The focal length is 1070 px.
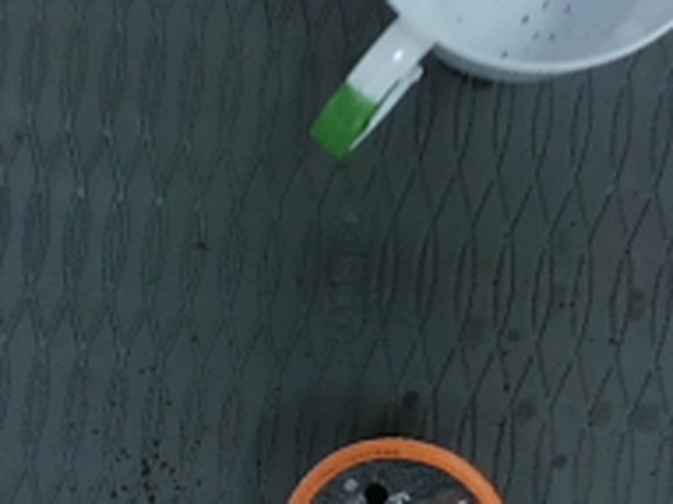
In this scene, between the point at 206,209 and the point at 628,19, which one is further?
the point at 206,209

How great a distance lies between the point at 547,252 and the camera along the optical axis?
0.893 feet

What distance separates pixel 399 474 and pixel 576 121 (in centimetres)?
10.1

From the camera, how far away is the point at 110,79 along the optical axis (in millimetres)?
278

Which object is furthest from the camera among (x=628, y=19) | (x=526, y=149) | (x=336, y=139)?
(x=526, y=149)

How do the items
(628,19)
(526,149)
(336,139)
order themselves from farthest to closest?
(526,149), (628,19), (336,139)

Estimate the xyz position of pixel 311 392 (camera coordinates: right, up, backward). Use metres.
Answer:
(-0.006, -0.036, -0.277)

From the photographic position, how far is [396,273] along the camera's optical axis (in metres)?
0.28

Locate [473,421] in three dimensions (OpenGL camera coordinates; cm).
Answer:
(3.5, -4.3, -27.4)

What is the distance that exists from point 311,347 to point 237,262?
2.9cm

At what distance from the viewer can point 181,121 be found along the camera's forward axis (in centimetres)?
27.7

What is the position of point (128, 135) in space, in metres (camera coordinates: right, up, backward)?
(-0.053, 0.030, -0.278)

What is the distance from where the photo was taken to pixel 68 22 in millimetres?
278

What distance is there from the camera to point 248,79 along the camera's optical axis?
276 millimetres

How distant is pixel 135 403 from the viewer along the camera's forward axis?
0.916 ft

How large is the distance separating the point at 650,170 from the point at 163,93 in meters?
0.12

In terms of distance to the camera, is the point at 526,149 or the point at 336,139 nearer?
the point at 336,139

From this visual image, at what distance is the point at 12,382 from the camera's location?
0.919 ft

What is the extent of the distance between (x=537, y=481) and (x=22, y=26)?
17.4cm

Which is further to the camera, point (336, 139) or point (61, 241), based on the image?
point (61, 241)

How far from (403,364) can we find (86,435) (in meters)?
0.08

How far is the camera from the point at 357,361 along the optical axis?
0.28 m

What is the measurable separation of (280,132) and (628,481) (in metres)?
0.12
